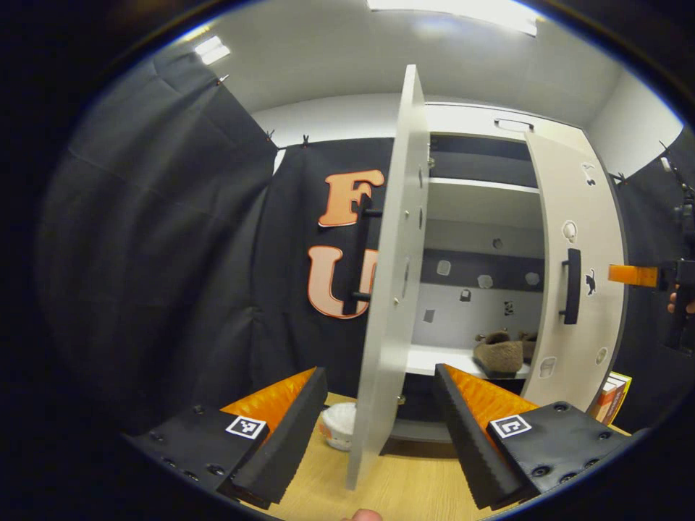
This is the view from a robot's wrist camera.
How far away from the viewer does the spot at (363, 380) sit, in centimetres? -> 17.8
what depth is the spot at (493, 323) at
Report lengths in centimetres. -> 59.6
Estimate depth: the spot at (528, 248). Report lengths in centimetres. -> 58.5
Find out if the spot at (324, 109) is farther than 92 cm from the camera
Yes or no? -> yes
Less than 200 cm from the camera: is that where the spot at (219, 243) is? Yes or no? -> yes
